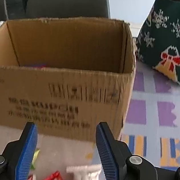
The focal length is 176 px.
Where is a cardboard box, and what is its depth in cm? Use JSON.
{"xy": [55, 88], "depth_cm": 20.4}
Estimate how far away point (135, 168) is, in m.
0.070
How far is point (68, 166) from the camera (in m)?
0.230
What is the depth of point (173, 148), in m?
0.241
